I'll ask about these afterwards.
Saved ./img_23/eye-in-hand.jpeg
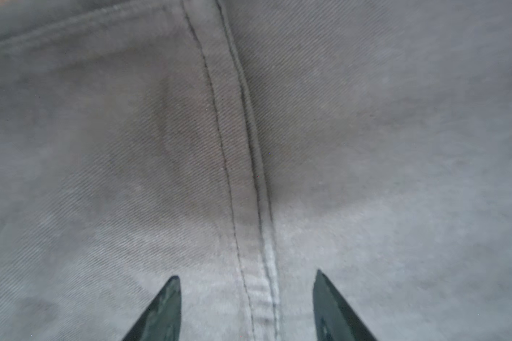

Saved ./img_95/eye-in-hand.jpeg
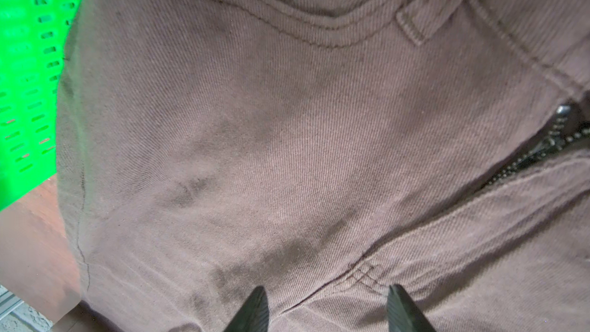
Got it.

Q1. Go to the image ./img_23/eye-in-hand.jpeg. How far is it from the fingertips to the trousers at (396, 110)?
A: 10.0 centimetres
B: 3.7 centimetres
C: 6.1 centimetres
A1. A

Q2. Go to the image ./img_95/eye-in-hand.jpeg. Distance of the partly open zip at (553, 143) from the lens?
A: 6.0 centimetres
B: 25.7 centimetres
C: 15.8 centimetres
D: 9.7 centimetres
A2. D

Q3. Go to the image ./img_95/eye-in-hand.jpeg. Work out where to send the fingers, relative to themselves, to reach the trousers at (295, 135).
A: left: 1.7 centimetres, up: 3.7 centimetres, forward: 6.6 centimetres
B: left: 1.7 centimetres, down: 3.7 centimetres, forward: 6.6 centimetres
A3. A

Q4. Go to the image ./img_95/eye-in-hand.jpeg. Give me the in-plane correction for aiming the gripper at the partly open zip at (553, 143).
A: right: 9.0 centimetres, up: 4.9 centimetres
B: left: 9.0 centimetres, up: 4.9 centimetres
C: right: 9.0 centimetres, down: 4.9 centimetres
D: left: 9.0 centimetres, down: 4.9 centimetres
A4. A

